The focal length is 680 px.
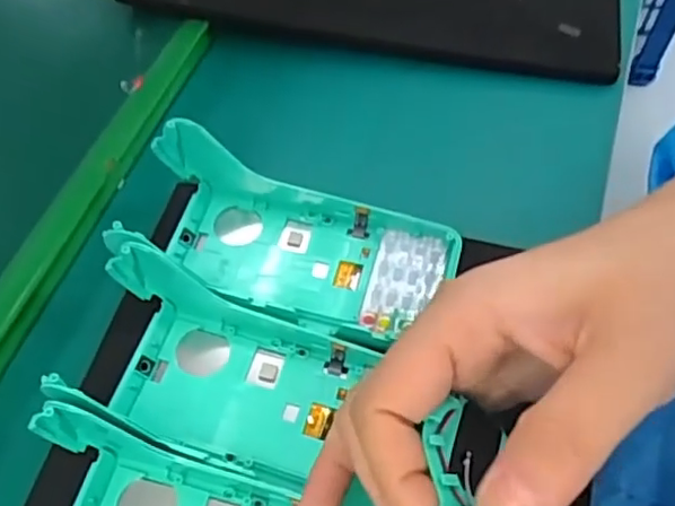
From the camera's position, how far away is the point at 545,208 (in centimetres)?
49.3

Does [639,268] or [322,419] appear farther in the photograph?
[322,419]

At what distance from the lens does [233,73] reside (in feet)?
1.57

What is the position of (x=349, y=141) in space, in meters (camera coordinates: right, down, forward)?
(0.008, -0.080, 0.496)

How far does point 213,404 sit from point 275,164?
0.735 ft

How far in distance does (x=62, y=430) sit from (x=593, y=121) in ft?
1.26

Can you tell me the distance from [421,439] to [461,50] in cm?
33.0

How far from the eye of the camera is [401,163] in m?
0.50

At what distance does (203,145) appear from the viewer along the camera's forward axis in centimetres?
36.4

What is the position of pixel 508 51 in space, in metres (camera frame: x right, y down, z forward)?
(0.112, -0.132, 0.459)

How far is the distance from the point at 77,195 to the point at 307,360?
0.17m

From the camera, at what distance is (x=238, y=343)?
1.116 feet

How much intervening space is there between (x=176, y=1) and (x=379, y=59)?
145 millimetres

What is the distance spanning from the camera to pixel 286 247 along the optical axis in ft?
1.24

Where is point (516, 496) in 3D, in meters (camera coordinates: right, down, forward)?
(0.046, 0.063, 0.176)

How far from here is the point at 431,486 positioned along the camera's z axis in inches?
7.54

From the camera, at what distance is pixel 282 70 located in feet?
1.59

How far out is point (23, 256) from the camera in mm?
369

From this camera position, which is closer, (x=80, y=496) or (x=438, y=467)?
(x=438, y=467)

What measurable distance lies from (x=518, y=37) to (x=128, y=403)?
0.34 m

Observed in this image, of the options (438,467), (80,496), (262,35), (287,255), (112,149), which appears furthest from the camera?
(262,35)

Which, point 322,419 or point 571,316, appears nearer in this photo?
point 571,316

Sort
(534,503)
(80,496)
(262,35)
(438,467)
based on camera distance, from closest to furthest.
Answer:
1. (534,503)
2. (438,467)
3. (80,496)
4. (262,35)
